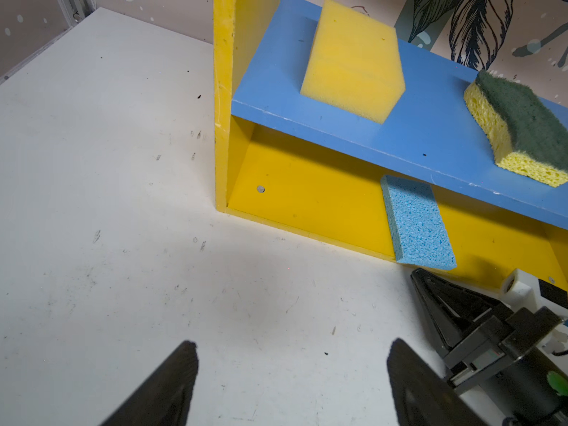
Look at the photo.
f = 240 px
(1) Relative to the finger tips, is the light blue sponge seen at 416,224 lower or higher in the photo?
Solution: higher
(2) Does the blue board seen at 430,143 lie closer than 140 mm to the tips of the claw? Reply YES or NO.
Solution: NO
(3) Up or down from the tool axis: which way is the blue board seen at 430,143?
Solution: up
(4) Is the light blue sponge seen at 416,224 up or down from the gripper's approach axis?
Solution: down
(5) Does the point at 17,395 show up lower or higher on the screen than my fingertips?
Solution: lower
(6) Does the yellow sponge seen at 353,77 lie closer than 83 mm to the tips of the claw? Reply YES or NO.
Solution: NO
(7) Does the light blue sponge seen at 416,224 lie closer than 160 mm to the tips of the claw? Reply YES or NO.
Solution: NO
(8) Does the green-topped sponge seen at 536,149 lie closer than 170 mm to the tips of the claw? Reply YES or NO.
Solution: NO
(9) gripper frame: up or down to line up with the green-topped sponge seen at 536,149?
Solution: up
